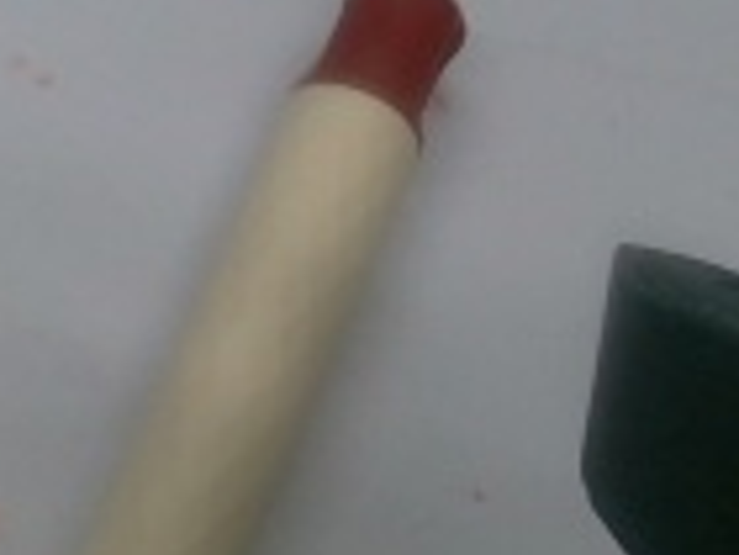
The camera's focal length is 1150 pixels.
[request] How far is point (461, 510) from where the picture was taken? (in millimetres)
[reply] 175
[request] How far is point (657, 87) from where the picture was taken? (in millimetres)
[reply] 218
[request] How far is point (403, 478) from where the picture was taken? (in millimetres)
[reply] 175
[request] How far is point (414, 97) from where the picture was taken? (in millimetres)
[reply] 194
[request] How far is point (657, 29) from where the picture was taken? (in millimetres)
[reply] 225
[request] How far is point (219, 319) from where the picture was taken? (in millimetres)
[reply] 173
